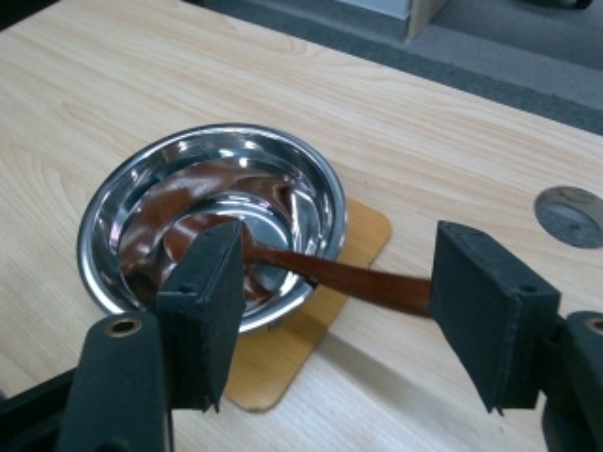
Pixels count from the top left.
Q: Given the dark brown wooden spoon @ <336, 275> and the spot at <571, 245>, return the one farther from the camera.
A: spot at <571, 245>
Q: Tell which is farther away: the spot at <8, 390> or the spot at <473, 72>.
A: spot at <473, 72>
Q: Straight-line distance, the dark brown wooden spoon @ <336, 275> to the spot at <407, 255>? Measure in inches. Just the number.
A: 4
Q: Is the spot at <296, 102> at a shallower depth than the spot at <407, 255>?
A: No.
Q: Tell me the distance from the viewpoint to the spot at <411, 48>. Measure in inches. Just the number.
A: 55
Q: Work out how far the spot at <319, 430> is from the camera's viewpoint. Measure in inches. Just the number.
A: 8
